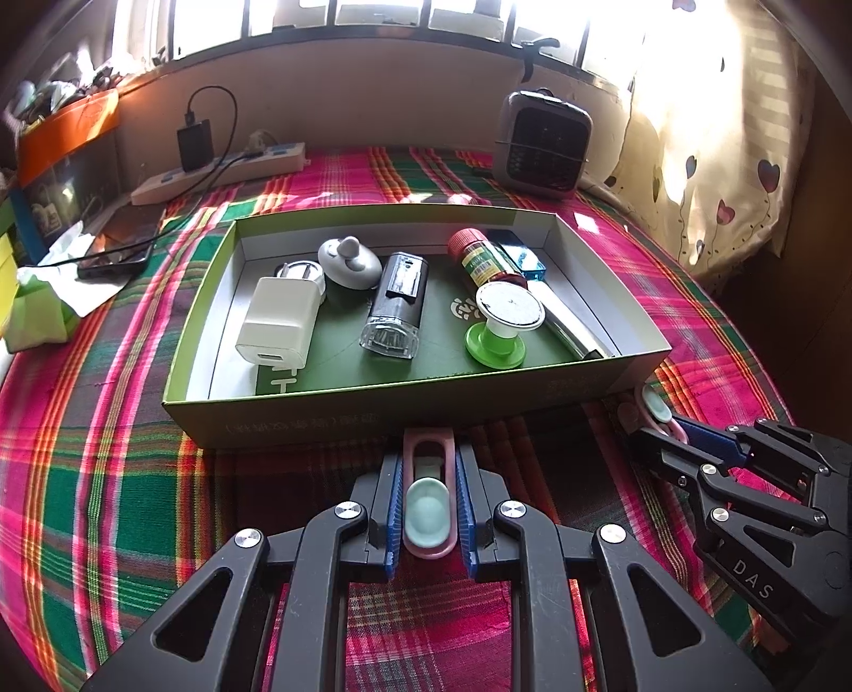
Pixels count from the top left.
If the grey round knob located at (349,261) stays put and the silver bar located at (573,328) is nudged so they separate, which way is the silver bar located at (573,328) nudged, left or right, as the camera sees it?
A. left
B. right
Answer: B
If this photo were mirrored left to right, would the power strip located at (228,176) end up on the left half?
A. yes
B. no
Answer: B
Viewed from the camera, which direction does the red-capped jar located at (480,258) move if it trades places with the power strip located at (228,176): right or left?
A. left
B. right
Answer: A
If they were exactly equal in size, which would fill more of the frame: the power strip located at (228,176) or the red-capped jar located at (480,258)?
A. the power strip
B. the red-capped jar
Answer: B
